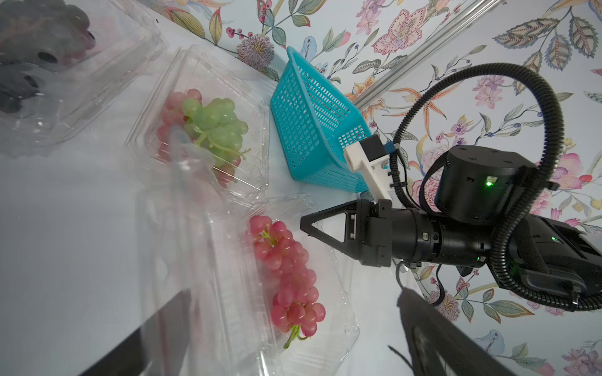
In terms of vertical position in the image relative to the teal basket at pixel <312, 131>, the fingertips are further down.
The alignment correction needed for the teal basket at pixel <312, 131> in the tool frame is 2 cm right and 0 cm up.
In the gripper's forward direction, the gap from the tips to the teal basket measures 29 cm.
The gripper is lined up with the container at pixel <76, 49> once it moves 20 cm left and 10 cm up.
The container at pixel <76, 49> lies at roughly 19 cm from the camera.
